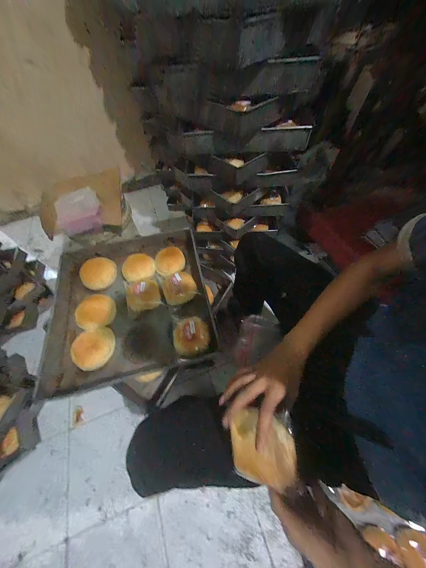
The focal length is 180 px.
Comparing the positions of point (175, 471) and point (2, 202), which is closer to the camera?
point (175, 471)

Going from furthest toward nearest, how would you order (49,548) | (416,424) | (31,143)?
1. (31,143)
2. (49,548)
3. (416,424)

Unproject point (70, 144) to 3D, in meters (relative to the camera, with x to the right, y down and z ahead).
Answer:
(-0.874, -0.852, 1.101)

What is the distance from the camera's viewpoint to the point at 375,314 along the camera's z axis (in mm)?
324

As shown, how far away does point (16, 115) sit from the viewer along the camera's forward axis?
37.15 inches

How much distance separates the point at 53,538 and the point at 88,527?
0.119 metres

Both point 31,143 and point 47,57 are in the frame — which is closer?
point 47,57

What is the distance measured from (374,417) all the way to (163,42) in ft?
2.947

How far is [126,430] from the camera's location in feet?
2.274

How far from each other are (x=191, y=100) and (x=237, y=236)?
47.3 cm

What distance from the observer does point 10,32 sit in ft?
2.244

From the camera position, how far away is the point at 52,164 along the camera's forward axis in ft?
3.898

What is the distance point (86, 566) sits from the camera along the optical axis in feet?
1.782

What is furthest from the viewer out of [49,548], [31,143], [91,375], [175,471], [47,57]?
[31,143]

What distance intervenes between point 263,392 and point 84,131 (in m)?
1.547

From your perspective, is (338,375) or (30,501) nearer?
(338,375)

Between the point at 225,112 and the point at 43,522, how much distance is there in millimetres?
1344

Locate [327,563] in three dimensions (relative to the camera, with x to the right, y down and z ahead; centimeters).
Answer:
(13.1, 31.9, 20.6)

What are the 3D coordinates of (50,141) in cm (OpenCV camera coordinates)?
(-96.0, -84.3, 106.6)

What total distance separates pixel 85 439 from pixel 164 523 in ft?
1.279

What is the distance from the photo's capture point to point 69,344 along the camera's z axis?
1.571 ft

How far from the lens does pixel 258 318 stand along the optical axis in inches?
20.84

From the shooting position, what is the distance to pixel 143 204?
5.292ft
